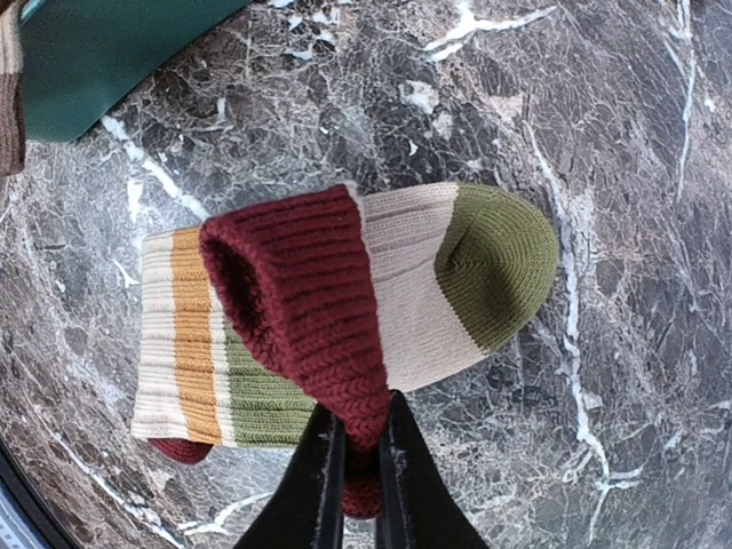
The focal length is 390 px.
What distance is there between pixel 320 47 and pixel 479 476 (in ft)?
0.67

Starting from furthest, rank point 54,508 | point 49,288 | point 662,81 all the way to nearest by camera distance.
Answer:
point 54,508, point 49,288, point 662,81

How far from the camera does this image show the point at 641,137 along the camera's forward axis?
5.46 inches

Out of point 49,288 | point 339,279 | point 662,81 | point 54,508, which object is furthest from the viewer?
point 54,508

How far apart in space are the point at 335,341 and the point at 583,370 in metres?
0.14

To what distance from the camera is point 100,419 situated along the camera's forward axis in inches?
6.70

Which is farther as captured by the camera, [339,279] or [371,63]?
[371,63]

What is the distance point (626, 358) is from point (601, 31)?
0.507ft

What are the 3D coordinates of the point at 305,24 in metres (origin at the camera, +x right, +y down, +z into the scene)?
(-0.021, -0.106, 0.142)

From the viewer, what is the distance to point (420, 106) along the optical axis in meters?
0.14

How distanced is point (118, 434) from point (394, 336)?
0.510 feet

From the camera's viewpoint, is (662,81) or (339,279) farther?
(662,81)

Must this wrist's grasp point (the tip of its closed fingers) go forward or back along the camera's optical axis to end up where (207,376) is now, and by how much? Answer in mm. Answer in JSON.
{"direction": "forward", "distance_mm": 44}

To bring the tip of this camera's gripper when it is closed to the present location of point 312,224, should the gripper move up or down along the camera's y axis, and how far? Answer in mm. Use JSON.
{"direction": "up", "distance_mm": 40}

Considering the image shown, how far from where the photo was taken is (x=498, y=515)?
0.540ft

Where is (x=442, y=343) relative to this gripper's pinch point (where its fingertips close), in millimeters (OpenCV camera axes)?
(32, -4, 64)

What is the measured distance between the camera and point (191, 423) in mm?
125

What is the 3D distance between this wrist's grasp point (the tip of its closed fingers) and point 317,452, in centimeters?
2.4

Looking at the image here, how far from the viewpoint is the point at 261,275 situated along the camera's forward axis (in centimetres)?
7.2

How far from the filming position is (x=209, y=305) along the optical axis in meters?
0.13

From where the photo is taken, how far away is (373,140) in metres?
0.15

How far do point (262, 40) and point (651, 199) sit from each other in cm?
18.7

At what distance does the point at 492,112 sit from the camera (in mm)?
143

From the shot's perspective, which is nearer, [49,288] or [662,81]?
[662,81]

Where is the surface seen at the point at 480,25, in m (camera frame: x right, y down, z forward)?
(0.054, -0.106, 0.138)

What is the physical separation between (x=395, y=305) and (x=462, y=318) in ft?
0.09

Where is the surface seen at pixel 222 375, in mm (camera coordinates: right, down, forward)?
(-44, 34, 123)
